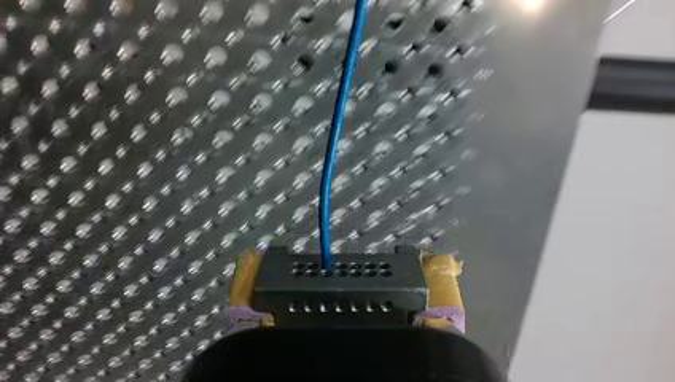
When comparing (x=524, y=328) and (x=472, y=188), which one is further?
(x=524, y=328)

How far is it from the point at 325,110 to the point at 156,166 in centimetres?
9.2

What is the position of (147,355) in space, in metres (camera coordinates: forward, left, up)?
(0.309, 0.123, -0.097)

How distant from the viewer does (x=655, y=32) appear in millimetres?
243

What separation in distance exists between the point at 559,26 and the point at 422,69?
0.060 m

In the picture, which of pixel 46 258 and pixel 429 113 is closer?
pixel 429 113

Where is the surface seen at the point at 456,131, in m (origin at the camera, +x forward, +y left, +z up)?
(0.232, -0.056, 0.035)

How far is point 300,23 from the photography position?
0.213m

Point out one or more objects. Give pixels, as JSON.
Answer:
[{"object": "connector", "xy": [335, 285]}]

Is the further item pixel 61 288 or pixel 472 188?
pixel 61 288

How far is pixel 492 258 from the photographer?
0.264 m

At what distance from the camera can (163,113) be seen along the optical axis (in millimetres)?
234

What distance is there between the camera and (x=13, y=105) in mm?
235

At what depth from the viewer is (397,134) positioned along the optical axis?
0.234 m

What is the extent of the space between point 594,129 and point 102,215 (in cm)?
27.2

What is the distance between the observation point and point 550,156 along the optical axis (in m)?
0.235

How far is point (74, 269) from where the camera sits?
0.279 metres

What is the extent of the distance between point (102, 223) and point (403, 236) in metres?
0.165
